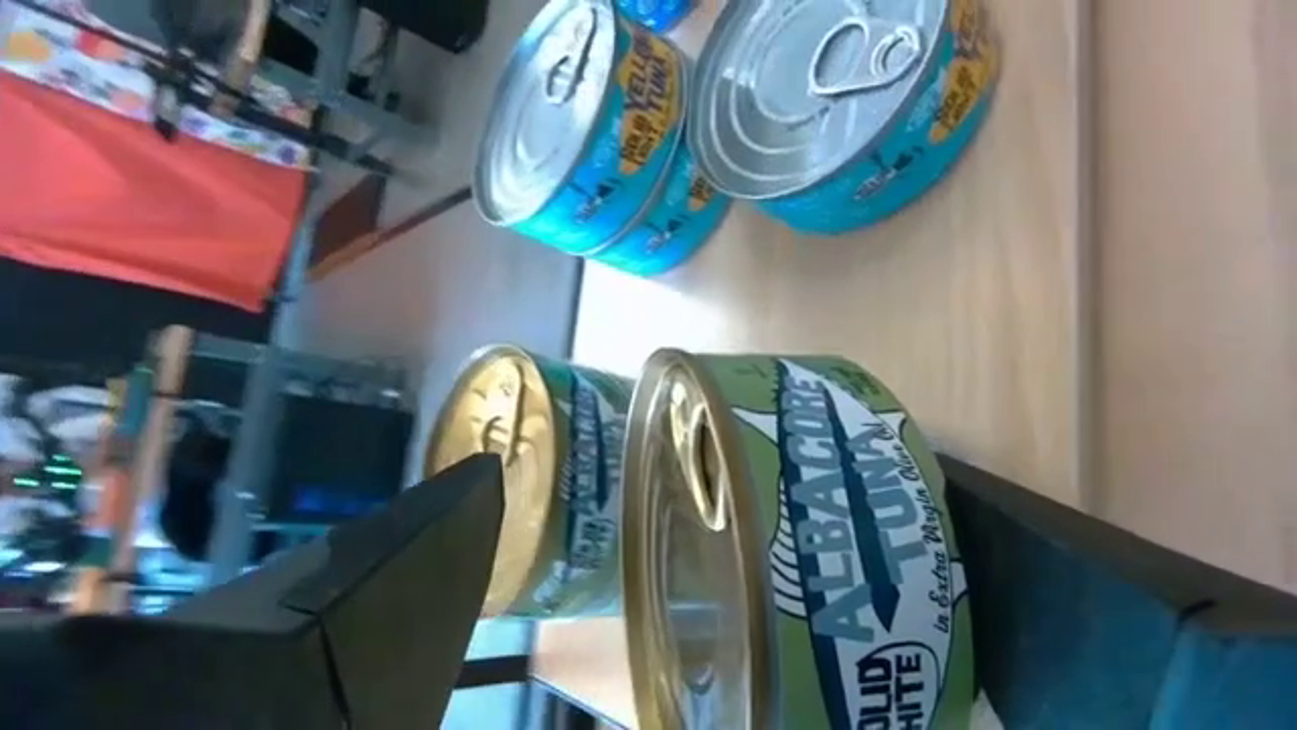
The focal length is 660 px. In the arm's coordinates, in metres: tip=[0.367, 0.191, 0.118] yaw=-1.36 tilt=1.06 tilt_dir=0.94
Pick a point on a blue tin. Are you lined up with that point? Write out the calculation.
Blue tin: at (588, 112)
Where the gripper would land if lowered straight down: (952, 525)
Offset right in the picture ~ -0.058 m
Offset up in the picture ~ 0.123 m
Picture right, in the arm's axes = (cos(yaw), sin(yaw)) = (cos(-1.36), sin(-1.36)) = (0.209, -0.978)
Picture up, in the arm's axes = (-sin(yaw), cos(yaw)) = (0.978, 0.209)
Move = offset right * picture right + offset up * picture up = -0.058 * (0.209, -0.978) + 0.123 * (0.978, 0.209) = (0.108, 0.082) m
Target = tip + move = (0.367, 0.191) + (0.108, 0.082) = (0.475, 0.273) m
Length of the move = sqrt(0.108**2 + 0.082**2) = 0.136 m
Lined up (within 0.02 m)? 0.136 >= 0.02, so no
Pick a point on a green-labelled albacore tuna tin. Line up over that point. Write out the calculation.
Green-labelled albacore tuna tin: at (533, 408)
Where the gripper would land if lowered straight down: (952, 525)
Offset right in the picture ~ -0.083 m
Offset up in the picture ~ 0.035 m
Picture right, in the arm's axes = (cos(yaw), sin(yaw)) = (cos(-1.36), sin(-1.36)) = (0.209, -0.978)
Picture up, in the arm's axes = (-sin(yaw), cos(yaw)) = (0.978, 0.209)
Move = offset right * picture right + offset up * picture up = -0.083 * (0.209, -0.978) + 0.035 * (0.978, 0.209) = (0.017, 0.088) m
Target = tip + move = (0.367, 0.191) + (0.017, 0.088) = (0.384, 0.279) m
Length of the move = sqrt(0.017**2 + 0.088**2) = 0.090 m
Lined up already (within 0.02 m)? 0.090 >= 0.02, so no
